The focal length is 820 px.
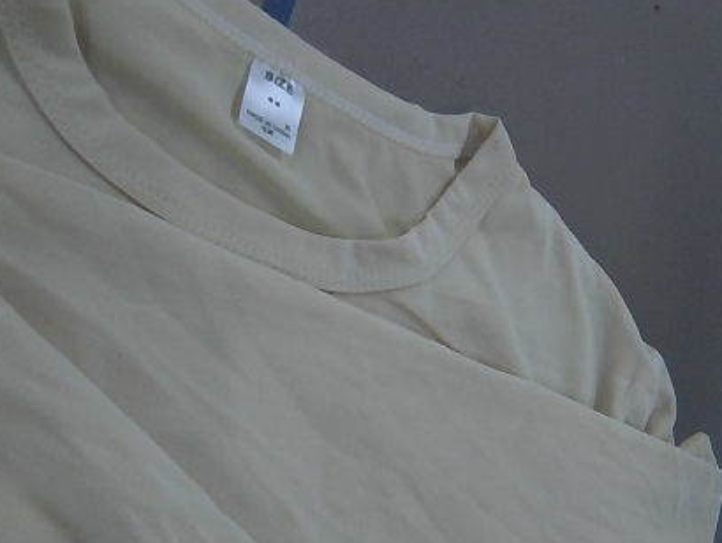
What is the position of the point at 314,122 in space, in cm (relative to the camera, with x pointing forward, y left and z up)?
(27.1, 1.5, 4.8)

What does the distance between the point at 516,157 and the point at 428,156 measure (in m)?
0.052

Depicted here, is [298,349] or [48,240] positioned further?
[298,349]

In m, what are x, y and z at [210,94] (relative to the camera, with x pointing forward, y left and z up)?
(0.248, 0.045, 0.052)

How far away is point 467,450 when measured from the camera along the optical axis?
28.6cm

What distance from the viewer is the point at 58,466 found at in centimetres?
20.0

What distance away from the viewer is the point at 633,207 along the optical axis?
14.95 inches

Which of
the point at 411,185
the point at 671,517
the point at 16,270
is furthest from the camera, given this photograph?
the point at 671,517

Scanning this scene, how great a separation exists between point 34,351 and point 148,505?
1.93 inches

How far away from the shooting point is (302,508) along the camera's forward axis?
0.787ft

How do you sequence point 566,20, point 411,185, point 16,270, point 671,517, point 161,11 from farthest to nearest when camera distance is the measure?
point 566,20 → point 671,517 → point 411,185 → point 161,11 → point 16,270

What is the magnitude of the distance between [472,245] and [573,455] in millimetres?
91

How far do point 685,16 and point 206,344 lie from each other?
0.333m

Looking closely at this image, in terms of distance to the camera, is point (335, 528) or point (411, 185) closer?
point (335, 528)

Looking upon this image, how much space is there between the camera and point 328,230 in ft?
0.877

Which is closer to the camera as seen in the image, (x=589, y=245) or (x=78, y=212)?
(x=78, y=212)

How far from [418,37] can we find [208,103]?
0.099 metres

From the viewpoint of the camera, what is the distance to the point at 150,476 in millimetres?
213

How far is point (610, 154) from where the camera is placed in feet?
1.230

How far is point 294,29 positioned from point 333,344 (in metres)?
0.104

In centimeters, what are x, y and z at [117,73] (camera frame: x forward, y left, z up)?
(23.2, 6.7, 5.5)

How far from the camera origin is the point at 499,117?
332mm

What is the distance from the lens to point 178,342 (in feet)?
0.743
